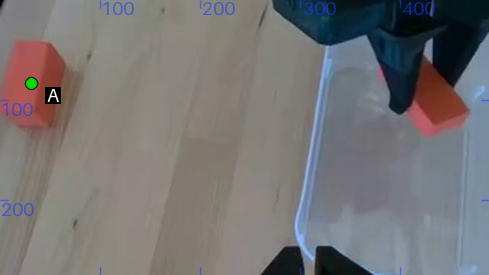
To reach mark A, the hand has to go left.
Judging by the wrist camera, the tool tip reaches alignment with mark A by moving up.
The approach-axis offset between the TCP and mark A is 24.6 cm.
